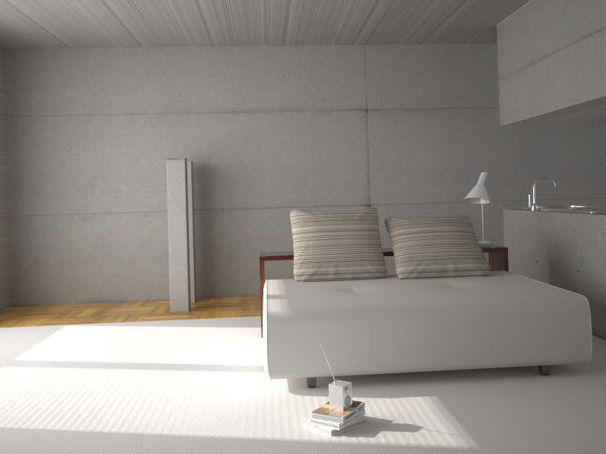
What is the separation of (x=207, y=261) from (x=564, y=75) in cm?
464

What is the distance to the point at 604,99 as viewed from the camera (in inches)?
199

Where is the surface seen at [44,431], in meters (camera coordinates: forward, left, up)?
(3.56, 1.41, -1.11)

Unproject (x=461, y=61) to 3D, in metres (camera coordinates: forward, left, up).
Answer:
(8.03, -2.05, 2.15)

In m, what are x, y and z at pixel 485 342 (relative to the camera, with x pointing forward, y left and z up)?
(4.12, -1.18, -0.75)

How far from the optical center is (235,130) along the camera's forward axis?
7.91 metres

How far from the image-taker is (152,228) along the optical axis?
791 centimetres

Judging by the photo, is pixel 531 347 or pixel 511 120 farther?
pixel 511 120

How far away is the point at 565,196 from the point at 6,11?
690 centimetres

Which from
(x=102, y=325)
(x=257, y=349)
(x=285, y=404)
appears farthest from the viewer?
(x=102, y=325)

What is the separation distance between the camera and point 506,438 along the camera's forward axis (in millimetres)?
3218

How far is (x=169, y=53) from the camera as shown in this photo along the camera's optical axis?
7.81 meters

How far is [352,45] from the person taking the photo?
7.94 m

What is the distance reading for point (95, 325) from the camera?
6.44 meters

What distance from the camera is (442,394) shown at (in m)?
3.94

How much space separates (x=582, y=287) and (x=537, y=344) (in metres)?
1.65

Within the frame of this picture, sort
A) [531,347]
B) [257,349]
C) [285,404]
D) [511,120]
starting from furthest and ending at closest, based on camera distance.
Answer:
[511,120] → [257,349] → [531,347] → [285,404]

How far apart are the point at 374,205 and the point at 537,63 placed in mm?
2741

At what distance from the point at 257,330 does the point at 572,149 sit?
4.95m

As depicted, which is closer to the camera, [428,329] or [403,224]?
[428,329]

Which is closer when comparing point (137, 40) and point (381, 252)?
point (381, 252)

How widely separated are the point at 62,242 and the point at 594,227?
5988 millimetres

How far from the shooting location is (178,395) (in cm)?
411
